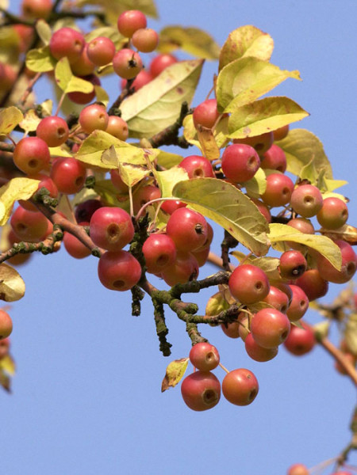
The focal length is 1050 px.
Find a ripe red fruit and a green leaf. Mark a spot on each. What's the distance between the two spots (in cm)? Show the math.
Ripe red fruit: at (111, 228), depth ≈ 51.3 cm
Green leaf: at (227, 210), depth ≈ 53.1 cm
Offset in the image plane ≈ 5.8 cm
Depth offset = 53.1 - 51.3 = 1.8 cm
Straight-line distance = √(offset in the image plane² + depth offset²) = √(5.8² + 1.8²) = 6.1 cm
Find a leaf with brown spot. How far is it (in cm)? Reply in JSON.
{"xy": [174, 373], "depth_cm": 53.6}
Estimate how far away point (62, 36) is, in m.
0.71
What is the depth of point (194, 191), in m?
0.53
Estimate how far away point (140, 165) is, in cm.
55.4
